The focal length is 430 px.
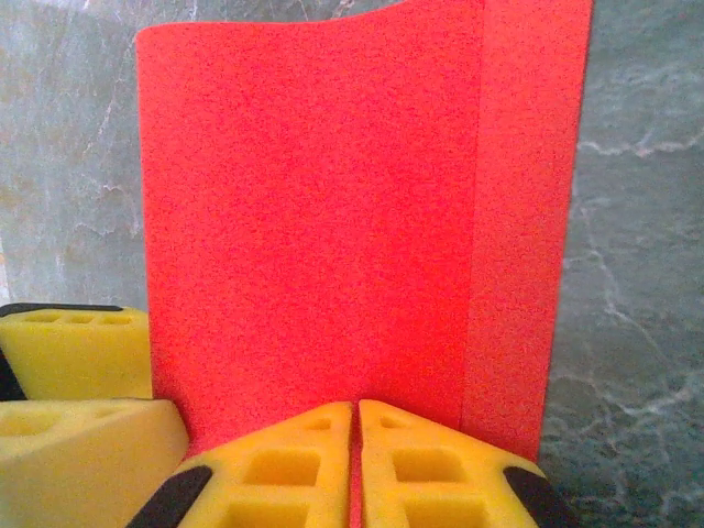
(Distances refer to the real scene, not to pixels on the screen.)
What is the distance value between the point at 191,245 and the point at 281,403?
0.045 meters

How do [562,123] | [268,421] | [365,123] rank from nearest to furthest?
[562,123] → [365,123] → [268,421]

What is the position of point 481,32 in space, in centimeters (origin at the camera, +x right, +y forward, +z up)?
(1.9, 6.6, 3.5)

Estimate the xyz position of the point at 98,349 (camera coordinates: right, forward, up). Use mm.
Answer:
(-86, 142, -30)

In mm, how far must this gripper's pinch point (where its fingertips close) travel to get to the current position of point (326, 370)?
13

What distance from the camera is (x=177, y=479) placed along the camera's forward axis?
0.199 feet

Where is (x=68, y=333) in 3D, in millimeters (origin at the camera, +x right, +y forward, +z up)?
(-94, 139, -24)

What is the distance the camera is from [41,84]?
10.18 inches

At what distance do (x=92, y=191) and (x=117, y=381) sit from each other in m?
0.114

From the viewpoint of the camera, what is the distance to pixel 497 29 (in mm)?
64

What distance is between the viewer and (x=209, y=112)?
101mm

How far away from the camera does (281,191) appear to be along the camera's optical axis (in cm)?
9.5

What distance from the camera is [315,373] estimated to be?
3.81 inches

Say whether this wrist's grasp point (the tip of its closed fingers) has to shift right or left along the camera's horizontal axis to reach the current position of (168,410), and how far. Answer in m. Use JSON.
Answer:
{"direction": "left", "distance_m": 0.046}

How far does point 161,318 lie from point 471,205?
0.287 ft

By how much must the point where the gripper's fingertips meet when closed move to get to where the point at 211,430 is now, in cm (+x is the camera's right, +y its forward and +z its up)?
(-3.8, 1.8, -0.9)

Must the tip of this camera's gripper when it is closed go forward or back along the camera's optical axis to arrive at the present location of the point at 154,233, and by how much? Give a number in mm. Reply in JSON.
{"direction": "forward", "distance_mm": 19}

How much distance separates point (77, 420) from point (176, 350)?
0.093 ft

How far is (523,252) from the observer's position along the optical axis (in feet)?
0.217

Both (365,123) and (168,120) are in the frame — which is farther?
(168,120)

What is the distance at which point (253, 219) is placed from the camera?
0.099 metres

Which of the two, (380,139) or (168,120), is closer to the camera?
(380,139)

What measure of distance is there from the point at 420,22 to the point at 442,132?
0.062ft

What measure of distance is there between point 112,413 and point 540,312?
0.297 feet

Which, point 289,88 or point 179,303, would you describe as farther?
point 179,303

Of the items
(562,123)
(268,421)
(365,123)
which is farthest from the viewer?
(268,421)

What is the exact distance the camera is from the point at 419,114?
0.074m
